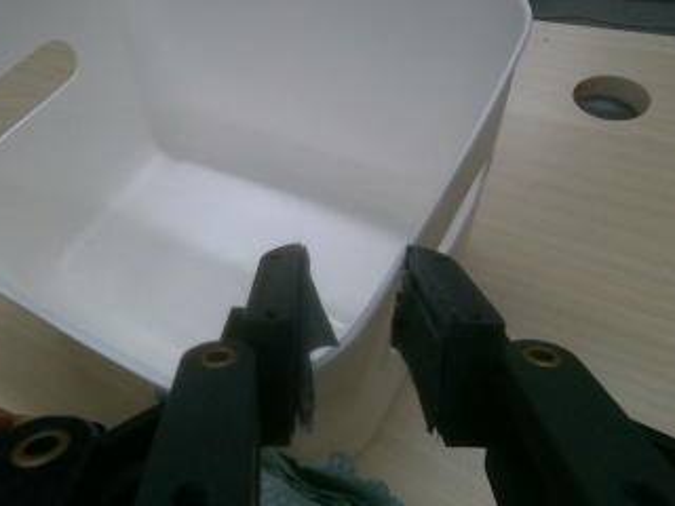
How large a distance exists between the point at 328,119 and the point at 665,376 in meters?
0.220

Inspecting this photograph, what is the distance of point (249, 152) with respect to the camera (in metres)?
0.306

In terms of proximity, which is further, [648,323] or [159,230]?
[159,230]

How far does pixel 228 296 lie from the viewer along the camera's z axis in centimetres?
27.0

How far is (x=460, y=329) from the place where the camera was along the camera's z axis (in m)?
0.073

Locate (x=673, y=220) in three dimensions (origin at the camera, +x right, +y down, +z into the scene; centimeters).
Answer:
(19.5, -1.9, 27.7)

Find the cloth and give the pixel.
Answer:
(330,477)

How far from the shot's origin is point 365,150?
0.274m

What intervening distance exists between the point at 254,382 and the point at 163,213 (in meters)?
0.268

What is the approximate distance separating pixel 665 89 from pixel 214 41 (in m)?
0.311

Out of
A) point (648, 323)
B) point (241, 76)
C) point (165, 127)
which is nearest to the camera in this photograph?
point (648, 323)

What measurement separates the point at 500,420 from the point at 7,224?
29.9cm

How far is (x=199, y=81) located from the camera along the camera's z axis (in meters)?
0.293

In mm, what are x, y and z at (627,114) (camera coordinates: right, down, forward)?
(210, -100, 342)

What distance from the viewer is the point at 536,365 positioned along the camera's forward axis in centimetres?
6.9

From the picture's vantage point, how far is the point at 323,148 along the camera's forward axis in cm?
28.4

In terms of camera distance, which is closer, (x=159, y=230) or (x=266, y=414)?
(x=266, y=414)

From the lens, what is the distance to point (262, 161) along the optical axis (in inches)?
12.02
